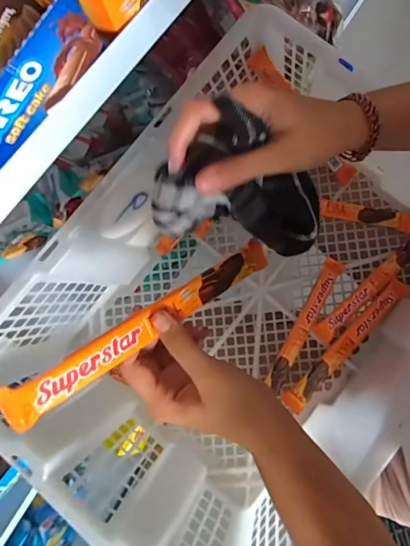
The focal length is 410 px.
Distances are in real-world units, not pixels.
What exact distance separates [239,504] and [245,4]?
63.0 centimetres

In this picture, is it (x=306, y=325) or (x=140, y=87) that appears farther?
(x=140, y=87)

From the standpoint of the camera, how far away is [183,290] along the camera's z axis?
31.2cm

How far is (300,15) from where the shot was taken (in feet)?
1.866

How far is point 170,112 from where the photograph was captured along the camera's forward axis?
389 mm

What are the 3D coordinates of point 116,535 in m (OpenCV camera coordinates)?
(-0.066, 0.214, 0.400)

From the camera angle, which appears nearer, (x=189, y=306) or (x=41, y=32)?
(x=41, y=32)

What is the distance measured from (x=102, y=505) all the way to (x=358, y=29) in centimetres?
191.3

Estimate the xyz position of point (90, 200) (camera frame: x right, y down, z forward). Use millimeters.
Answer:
(-103, -74, 408)

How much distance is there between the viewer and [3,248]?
0.676 meters

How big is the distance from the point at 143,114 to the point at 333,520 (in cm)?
54.2

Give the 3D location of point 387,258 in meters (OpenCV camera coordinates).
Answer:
(0.232, -0.021, 0.484)

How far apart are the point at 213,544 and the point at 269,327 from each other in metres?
0.225

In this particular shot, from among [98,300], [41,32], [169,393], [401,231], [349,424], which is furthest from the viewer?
[98,300]

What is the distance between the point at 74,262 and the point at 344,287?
0.314m

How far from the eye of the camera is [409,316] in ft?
1.451

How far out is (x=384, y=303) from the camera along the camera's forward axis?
47.8 cm

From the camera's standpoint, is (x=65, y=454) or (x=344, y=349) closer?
(x=65, y=454)

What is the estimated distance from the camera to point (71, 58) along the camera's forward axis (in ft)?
0.780

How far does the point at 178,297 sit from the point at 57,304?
0.224 metres

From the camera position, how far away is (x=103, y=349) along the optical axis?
28.8 centimetres

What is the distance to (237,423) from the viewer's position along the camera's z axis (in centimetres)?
29.8

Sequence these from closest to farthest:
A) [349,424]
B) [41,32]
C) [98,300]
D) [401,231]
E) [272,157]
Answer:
1. [41,32]
2. [272,157]
3. [349,424]
4. [401,231]
5. [98,300]
